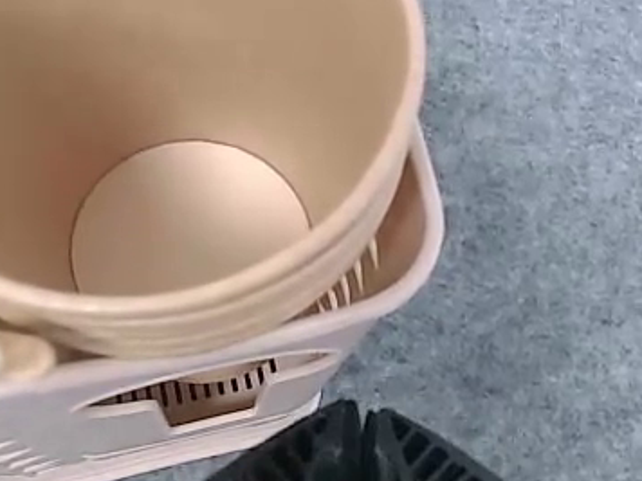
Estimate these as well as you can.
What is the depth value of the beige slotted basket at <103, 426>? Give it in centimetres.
17.8 centimetres from the camera.

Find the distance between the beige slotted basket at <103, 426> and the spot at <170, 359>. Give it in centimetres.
That's roughly 5.3 centimetres.

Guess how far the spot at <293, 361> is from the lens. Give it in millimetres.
Its depth is about 173 millimetres.

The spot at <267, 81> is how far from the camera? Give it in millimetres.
The camera is 167 millimetres from the spot at <267, 81>.

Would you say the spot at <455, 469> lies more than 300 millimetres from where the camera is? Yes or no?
no

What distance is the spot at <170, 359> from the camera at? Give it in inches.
It's roughly 5.3 inches from the lens.

